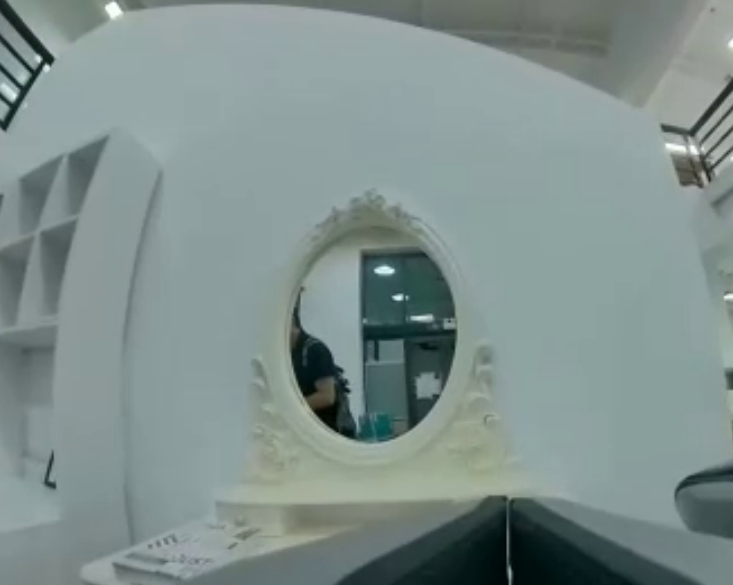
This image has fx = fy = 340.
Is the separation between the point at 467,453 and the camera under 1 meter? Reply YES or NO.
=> YES
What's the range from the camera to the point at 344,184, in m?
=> 1.079 meters
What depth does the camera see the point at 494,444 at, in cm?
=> 71.1 centimeters
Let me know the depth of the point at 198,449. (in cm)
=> 93.0 centimeters
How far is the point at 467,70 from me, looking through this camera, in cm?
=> 116.4 centimeters
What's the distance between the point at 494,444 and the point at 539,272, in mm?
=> 489 millimeters
